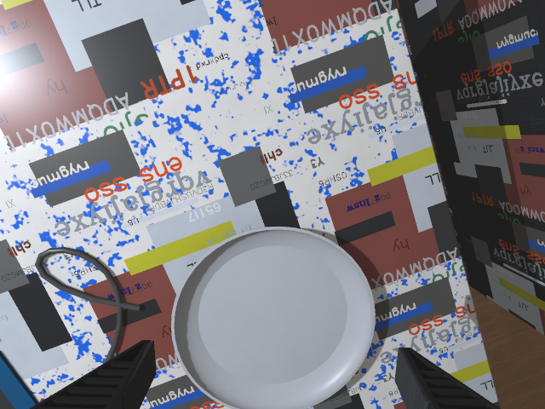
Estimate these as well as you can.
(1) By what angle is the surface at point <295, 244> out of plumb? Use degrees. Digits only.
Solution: 67
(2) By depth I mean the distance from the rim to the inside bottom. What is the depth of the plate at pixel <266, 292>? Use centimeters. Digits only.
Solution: 1.8
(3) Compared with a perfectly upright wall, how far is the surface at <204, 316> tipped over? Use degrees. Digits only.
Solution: 90
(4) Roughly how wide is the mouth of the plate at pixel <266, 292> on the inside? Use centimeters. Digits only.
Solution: 21.1
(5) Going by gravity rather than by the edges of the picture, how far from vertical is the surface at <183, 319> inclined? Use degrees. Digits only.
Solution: 55
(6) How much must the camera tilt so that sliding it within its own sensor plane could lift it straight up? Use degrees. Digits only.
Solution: 78
